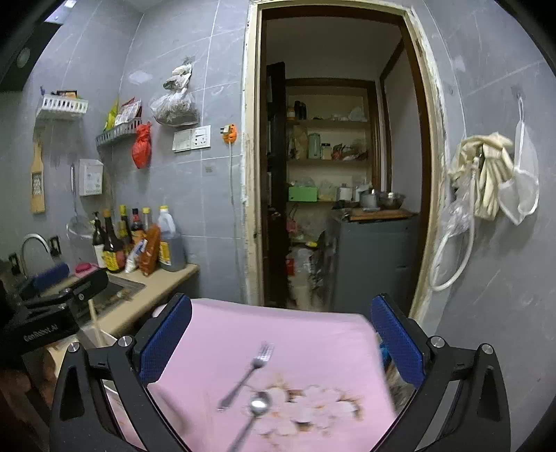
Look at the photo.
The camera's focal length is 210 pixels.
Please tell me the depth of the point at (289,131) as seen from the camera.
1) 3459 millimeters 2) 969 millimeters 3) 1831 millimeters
3)
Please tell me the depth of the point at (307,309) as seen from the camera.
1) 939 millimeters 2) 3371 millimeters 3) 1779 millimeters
3)
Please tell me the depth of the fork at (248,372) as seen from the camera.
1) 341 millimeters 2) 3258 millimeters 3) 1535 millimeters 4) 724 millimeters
1)
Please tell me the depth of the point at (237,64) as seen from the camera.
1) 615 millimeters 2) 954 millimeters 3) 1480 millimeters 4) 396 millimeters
1)
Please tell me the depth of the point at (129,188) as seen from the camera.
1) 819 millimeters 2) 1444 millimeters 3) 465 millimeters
1)
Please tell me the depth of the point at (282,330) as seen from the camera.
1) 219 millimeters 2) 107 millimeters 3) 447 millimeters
3)
